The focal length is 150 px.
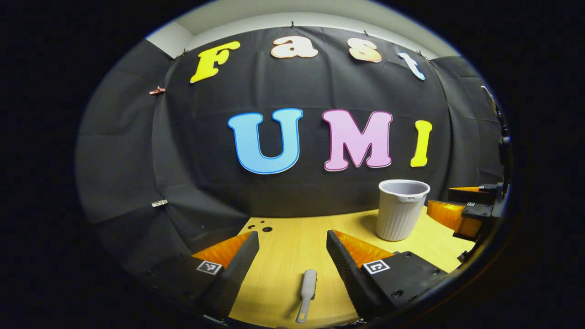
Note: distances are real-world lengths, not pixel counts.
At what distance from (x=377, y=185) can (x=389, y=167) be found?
13.5 cm

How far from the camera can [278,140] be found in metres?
0.70

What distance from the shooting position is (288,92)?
630mm

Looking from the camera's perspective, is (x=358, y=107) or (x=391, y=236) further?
(x=358, y=107)

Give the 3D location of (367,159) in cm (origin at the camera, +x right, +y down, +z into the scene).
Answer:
(39.5, -4.7, 69.4)

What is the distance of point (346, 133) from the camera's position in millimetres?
670

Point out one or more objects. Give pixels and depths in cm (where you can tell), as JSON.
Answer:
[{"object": "yellow wood-grain tabletop", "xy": [292, 237], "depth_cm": 64.9}, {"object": "small grey plastic broom", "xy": [307, 294]}]

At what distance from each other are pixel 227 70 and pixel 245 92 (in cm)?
22.7

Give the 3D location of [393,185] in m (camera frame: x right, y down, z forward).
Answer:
(0.502, 0.102, 0.590)

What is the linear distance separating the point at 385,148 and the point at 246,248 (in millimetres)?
801

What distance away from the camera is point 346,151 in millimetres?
701

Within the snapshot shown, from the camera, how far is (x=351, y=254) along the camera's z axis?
9.5 centimetres

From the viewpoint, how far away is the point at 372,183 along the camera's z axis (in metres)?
0.72

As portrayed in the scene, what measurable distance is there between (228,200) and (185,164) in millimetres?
382

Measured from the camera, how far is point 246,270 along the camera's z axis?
0.311 feet

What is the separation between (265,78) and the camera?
1.998ft

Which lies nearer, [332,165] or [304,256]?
[304,256]
